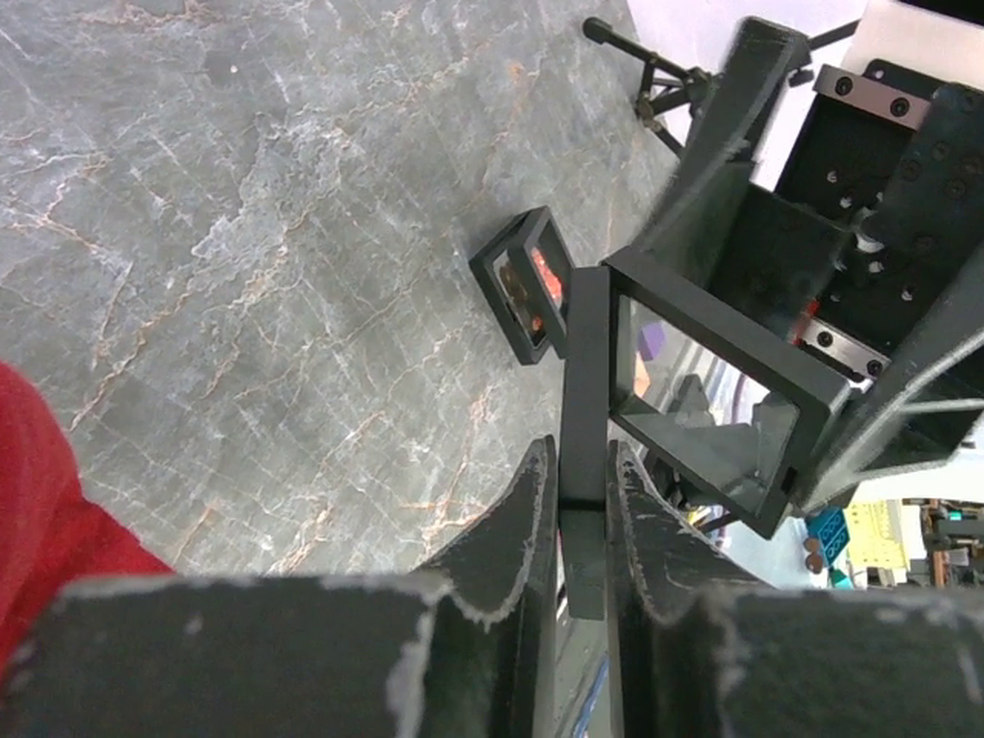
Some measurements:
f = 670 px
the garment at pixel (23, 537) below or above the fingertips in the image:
Below
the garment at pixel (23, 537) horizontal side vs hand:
Left
